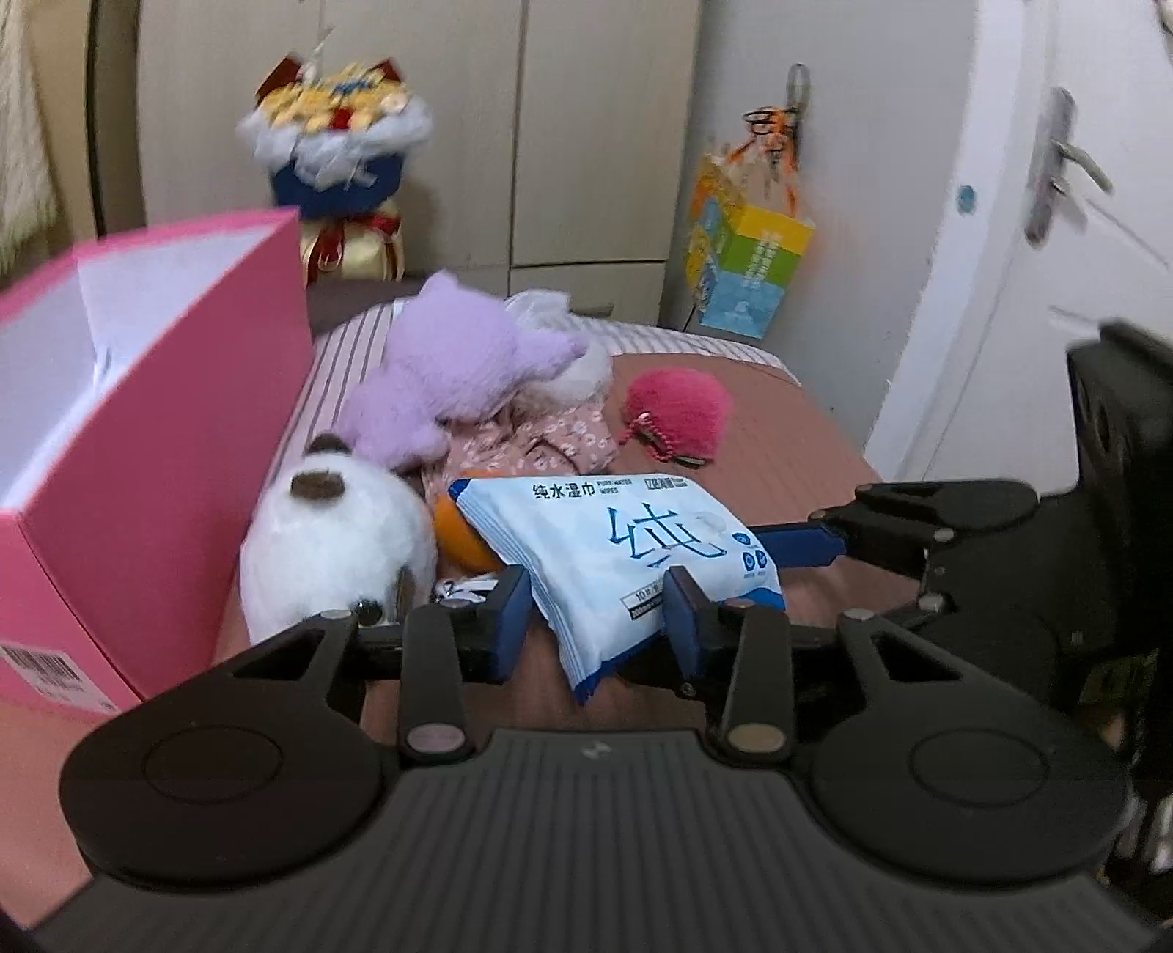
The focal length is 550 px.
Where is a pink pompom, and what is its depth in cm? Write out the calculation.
Pixel: (679, 415)
Endpoints: (624, 401), (725, 428)
Size in pixels = sqrt((725 - 624)**2 + (428 - 401)**2) = 105 px
Actual size ~ 5.9 cm
Depth = focal length * actual size / size in pixels = 550 * 5.9 / 105 = 30.9 cm
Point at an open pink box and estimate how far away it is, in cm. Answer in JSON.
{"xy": [147, 411], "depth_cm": 13.6}
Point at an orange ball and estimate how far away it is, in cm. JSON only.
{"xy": [455, 536], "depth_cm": 20.1}
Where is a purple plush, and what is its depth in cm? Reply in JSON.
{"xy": [455, 367], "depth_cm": 23.1}
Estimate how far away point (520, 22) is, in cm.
73.0
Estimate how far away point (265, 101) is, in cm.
52.1
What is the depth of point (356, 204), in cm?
64.0
